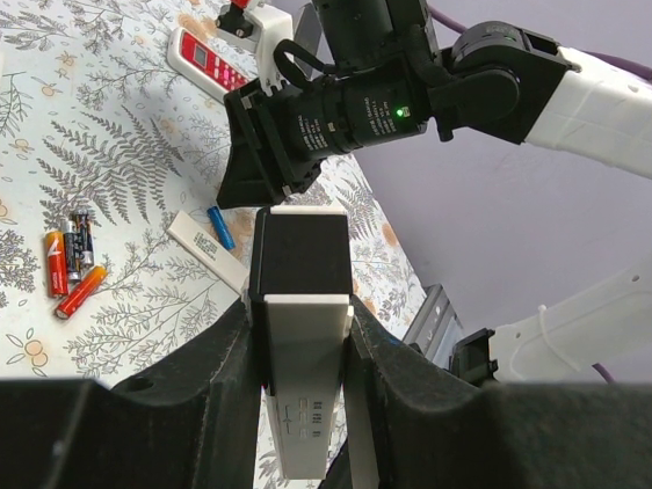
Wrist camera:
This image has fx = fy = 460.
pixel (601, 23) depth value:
23.9 inches
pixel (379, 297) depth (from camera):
25.0 inches
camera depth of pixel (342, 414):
18.5 inches
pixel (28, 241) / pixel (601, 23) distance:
27.7 inches
